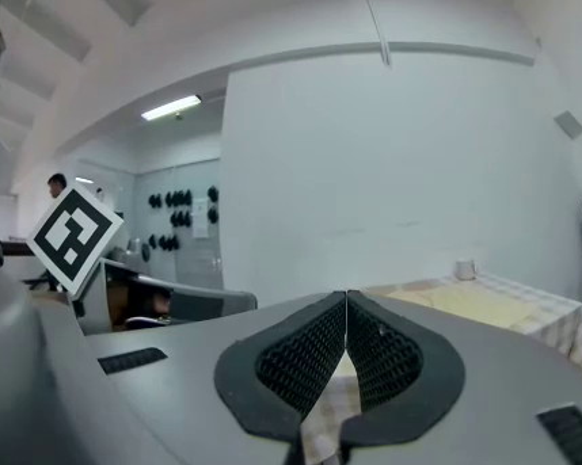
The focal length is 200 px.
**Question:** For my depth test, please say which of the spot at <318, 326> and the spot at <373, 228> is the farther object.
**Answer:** The spot at <373, 228>.

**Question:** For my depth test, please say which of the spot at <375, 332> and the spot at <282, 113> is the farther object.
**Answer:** The spot at <282, 113>.

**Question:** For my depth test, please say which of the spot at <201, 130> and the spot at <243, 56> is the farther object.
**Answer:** The spot at <201, 130>.

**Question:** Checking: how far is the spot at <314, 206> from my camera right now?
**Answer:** ~101.5 centimetres.

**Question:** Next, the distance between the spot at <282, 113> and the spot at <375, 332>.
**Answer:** ~120.4 centimetres.

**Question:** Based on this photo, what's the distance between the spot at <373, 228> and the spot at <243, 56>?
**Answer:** ~135.8 centimetres.

